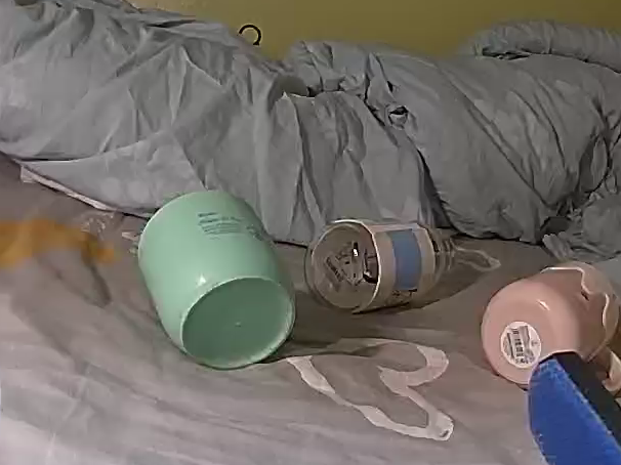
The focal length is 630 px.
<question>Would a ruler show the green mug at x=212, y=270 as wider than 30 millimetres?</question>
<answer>Yep.</answer>
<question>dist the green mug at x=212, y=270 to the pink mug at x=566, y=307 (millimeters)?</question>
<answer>242</answer>
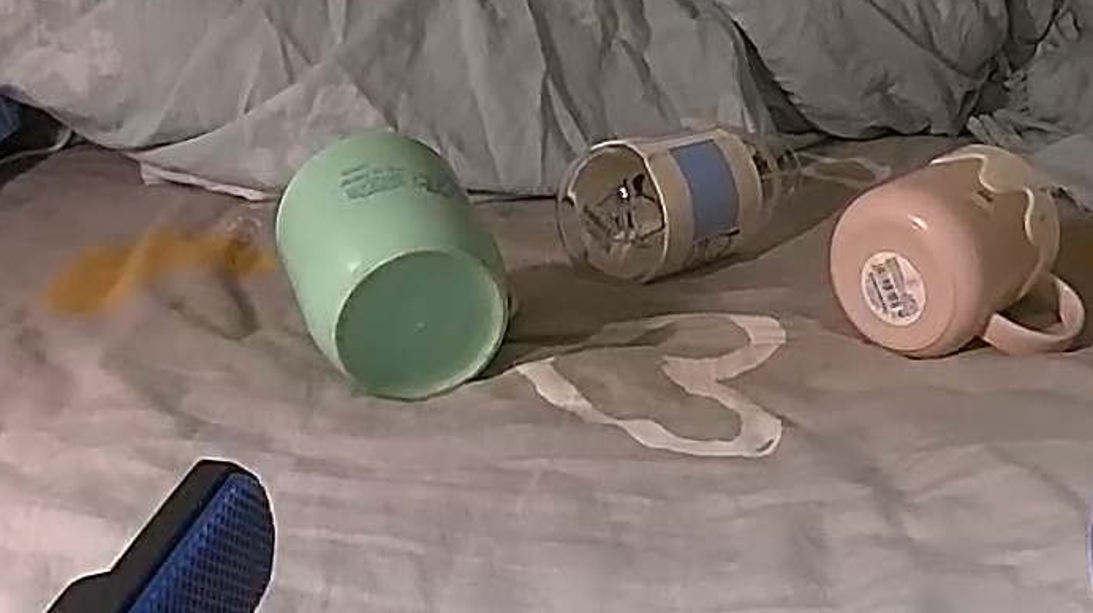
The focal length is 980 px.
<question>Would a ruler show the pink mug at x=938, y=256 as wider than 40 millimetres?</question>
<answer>Yep.</answer>
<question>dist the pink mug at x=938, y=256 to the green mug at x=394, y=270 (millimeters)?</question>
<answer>223</answer>
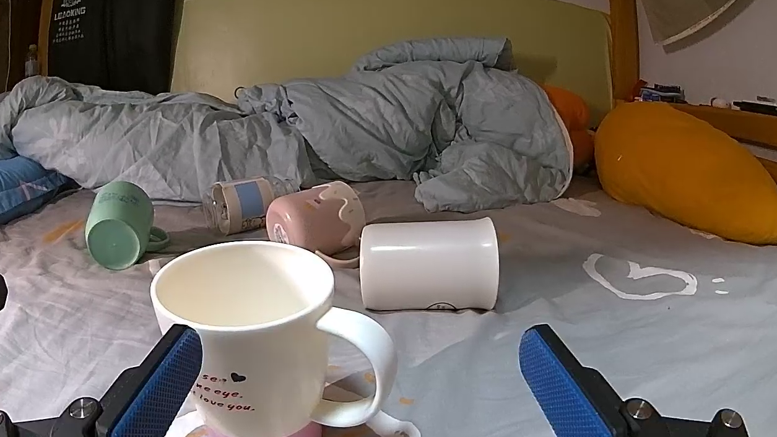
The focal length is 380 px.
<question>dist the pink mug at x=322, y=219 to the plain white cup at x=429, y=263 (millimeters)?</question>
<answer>153</answer>
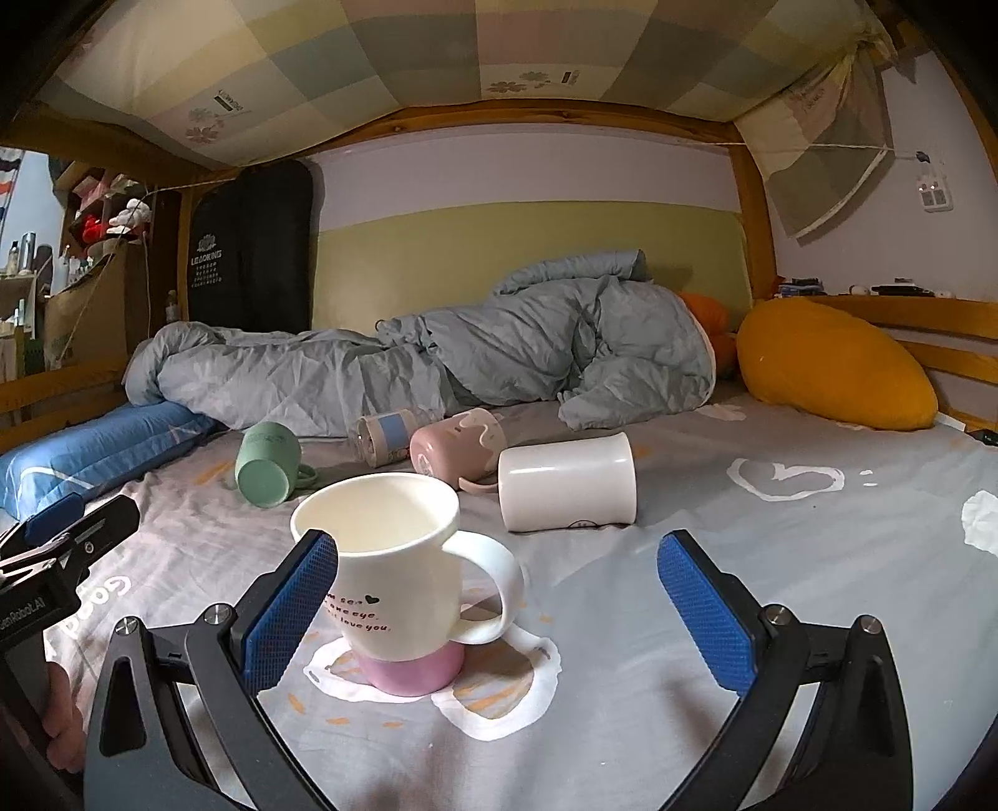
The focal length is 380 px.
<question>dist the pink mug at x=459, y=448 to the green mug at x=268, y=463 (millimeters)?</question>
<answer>231</answer>
